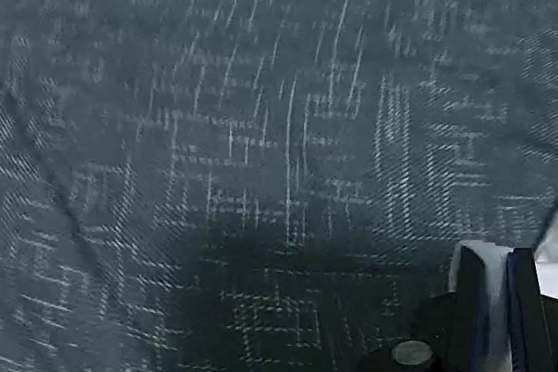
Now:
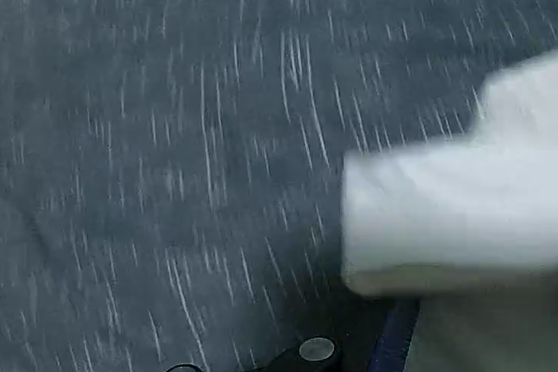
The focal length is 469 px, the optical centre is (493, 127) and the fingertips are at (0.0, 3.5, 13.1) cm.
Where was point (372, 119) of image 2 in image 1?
[458, 197]
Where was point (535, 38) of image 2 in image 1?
out of view
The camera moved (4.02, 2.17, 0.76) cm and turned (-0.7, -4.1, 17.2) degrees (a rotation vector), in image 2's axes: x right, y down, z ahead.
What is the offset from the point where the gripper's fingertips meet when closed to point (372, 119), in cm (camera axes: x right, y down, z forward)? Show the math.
In image 1: (458, 197)
Lens distortion: small
Without the rotation = (458, 197) rotated by (0.7, 4.1, -17.2) degrees = (512, 193)
Parallax in x = 512 − 372 = 140 px
Pixels from centre = 512 − 493 = 19 px
Depth = (focal length × move right − pixels from centre × move ahead) ÷ parallax = (469 × 4.02 − 19 × 0.76) ÷ 140 = (1885.38 − 14.44) ÷ 140 = 1870.94 ÷ 140 = 13.4 cm
Right of the camera = (x − centre x) × depth ÷ focal length = (372 − 493) × 13.4 ÷ 469 = -3.5 cm
Down from the camera = (y − centre y) × depth ÷ focal length = (119 − 127) × 13.4 ÷ 469 = -0.2 cm
Offset = (right, down, depth) − fingertips = (-3.5, -0.2, 13.4) − (0.0, 3.5, 13.1) = (-3.5, -3.7, 0.3) cm
Between the fingers? no
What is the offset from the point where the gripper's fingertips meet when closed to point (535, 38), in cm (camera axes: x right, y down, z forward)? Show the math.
In image 1: out of view, so can't triangulate
Depth ≈ 16.3 cm
Right of the camera = (x − centre x) × depth ÷ focal length = (535 − 493) × 16.3 ÷ 469 = 1.5 cm
Down from the camera = (y − centre y) × depth ÷ focal length = (38 − 127) × 16.3 ÷ 469 = -3.1 cm
Offset = (right, down, depth) − fingertips = (1.5, -3.1, 16.3) − (0.0, 3.5, 13.1) = (1.5, -6.6, 3.2) cm
Between the fingers? no
